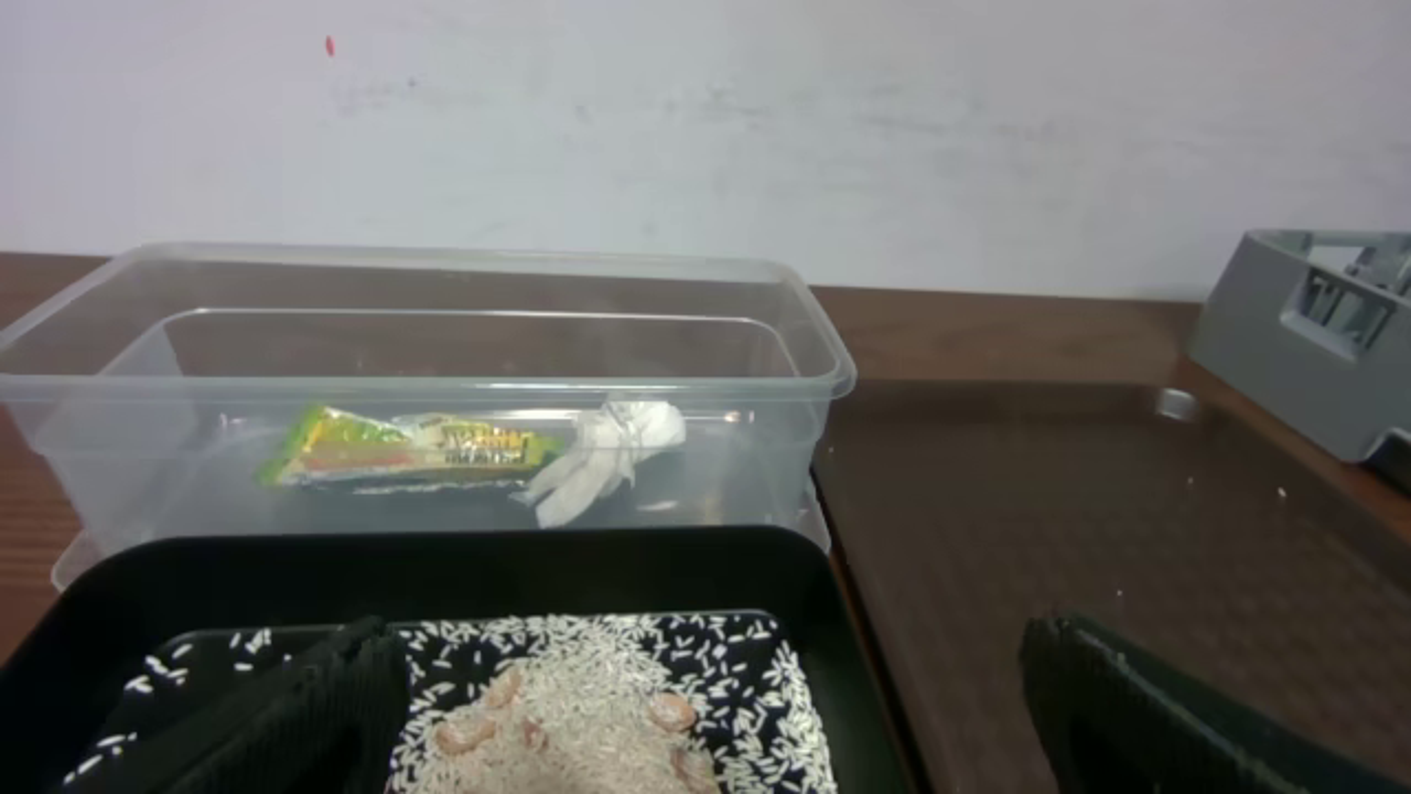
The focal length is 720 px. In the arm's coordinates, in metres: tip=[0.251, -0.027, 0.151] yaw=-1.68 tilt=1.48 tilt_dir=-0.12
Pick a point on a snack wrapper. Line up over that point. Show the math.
Snack wrapper: at (397, 444)
Spot straight below the gripper: below the picture
Offset right in the picture ≈ -0.109 m
Offset up in the picture ≈ 0.155 m
Picture right, in the arm's axes = (cos(yaw), sin(yaw)) = (cos(-1.68), sin(-1.68)) = (-0.109, -0.994)
Picture up, in the arm's axes = (-sin(yaw), cos(yaw)) = (0.994, -0.109)
Move = offset right · picture right + offset up · picture up = -0.109 · (-0.109, -0.994) + 0.155 · (0.994, -0.109) = (0.166, 0.091) m
New position = tip + move = (0.251, -0.027) + (0.166, 0.091) = (0.417, 0.064) m
Length of the move = √(0.166² + 0.091²) = 0.189 m
Lined up before moving (within 0.02 m)? 0.189 ≥ 0.02, so no
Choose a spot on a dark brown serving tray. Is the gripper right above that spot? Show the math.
Dark brown serving tray: at (1059, 508)
Spot straight below the gripper: below the picture
Offset right in the picture ≈ 0.204 m
Offset up in the picture ≈ 0.232 m
Picture right, in the arm's axes = (cos(yaw), sin(yaw)) = (cos(-1.68), sin(-1.68)) = (-0.109, -0.994)
Picture up, in the arm's axes = (-sin(yaw), cos(yaw)) = (0.994, -0.109)
Move = offset right · picture right + offset up · picture up = 0.204 · (-0.109, -0.994) + 0.232 · (0.994, -0.109) = (0.208, -0.228) m
New position = tip + move = (0.251, -0.027) + (0.208, -0.228) = (0.459, -0.255) m
Length of the move = √(0.208² + (-0.228)²) = 0.309 m
Lined up (within 0.02 m)? 0.309 ≥ 0.02, so no
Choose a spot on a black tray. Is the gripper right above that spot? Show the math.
Black tray: at (442, 578)
Spot straight below the gripper: below the picture
Offset right in the picture ≈ -0.089 m
Offset up in the picture ≈ 0.136 m
Picture right, in the arm's axes = (cos(yaw), sin(yaw)) = (cos(-1.68), sin(-1.68)) = (-0.109, -0.994)
Picture up, in the arm's axes = (-sin(yaw), cos(yaw)) = (0.994, -0.109)
Move = offset right · picture right + offset up · picture up = -0.089 · (-0.109, -0.994) + 0.136 · (0.994, -0.109) = (0.145, 0.074) m
New position = tip + move = (0.251, -0.027) + (0.145, 0.074) = (0.396, 0.047) m
Length of the move = √(0.145² + 0.074²) = 0.163 m
Lined up (within 0.02 m)? 0.163 ≥ 0.02, so no
